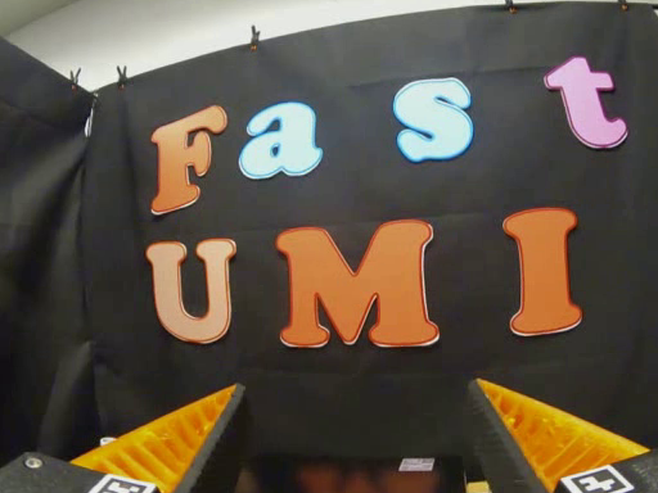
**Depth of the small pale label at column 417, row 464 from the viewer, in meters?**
The small pale label at column 417, row 464 sits about 0.54m away.

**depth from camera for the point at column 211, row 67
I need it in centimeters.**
About 109cm from the camera.

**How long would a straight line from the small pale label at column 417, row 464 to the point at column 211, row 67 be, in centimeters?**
That's roughly 121cm.

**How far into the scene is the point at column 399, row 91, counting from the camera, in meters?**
Its depth is about 0.91m.

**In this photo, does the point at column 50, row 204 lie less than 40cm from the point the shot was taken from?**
no

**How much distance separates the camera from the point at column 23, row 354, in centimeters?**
It's roughly 83cm from the lens.

